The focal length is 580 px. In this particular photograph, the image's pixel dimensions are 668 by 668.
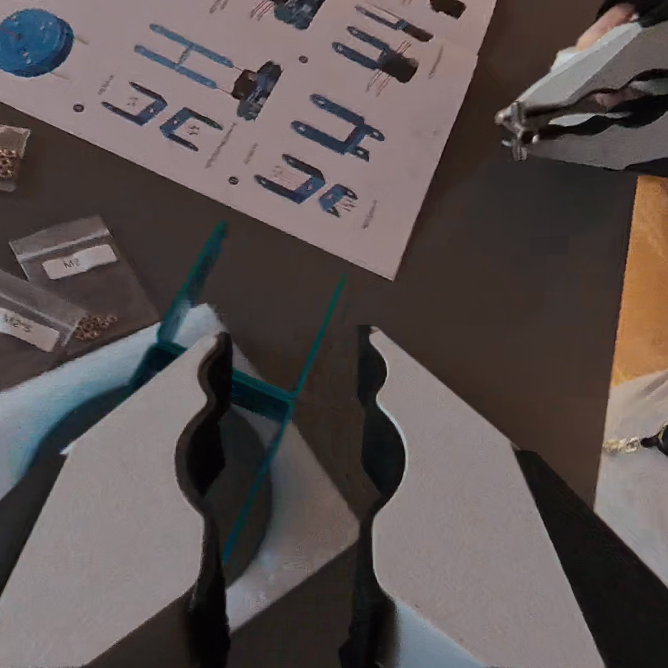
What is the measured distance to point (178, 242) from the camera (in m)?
0.272

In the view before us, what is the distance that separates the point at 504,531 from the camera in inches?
3.10

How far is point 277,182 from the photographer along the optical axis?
1.007 feet

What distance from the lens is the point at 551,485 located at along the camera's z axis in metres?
0.088

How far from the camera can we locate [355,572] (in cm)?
21.6

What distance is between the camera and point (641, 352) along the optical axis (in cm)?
195.2

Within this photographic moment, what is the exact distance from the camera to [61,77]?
0.300 m

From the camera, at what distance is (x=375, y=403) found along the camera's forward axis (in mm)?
105
